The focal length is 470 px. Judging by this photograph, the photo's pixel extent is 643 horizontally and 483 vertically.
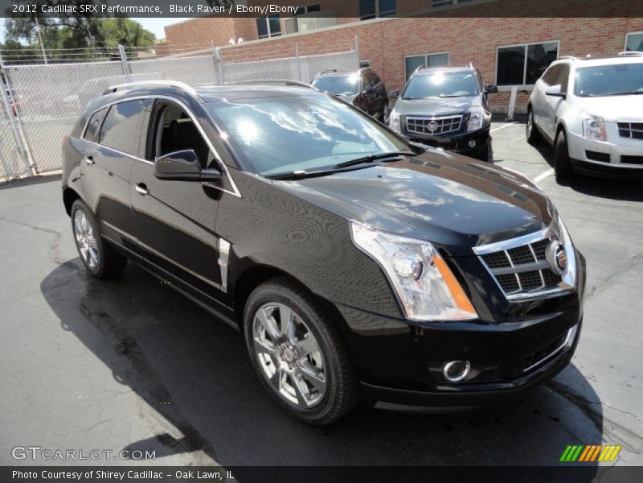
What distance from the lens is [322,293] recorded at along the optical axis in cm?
216

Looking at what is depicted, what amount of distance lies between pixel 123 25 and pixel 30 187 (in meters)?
52.9

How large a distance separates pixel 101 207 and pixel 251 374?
216cm

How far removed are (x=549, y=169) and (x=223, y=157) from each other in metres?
6.96

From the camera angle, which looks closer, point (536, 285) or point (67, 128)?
point (536, 285)

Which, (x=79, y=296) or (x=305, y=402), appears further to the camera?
(x=79, y=296)

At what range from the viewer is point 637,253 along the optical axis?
4508 millimetres

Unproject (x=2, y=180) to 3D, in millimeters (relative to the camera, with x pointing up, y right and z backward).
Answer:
(1332, -7013, -10211)

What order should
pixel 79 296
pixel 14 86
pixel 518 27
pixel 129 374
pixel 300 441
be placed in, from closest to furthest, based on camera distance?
pixel 300 441 < pixel 129 374 < pixel 79 296 < pixel 14 86 < pixel 518 27

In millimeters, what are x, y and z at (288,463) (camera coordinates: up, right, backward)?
(-1100, -166, -2311)

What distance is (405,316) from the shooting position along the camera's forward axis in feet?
6.58

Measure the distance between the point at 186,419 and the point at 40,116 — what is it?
10230mm

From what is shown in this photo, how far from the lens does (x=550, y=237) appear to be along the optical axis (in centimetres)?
236

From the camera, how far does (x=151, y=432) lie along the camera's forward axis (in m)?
2.55

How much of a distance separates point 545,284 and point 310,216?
3.85 ft

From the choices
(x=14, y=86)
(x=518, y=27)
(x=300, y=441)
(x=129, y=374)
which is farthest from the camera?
(x=518, y=27)

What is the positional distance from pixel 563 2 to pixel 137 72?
12869mm

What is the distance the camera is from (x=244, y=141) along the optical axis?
2922 mm

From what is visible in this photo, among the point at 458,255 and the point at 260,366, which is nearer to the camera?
the point at 458,255

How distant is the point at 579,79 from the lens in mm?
7449

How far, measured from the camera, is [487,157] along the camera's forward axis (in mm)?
9062

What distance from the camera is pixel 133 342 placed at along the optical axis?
137 inches

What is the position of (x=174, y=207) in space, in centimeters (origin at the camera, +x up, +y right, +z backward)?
(23, -99, -313)
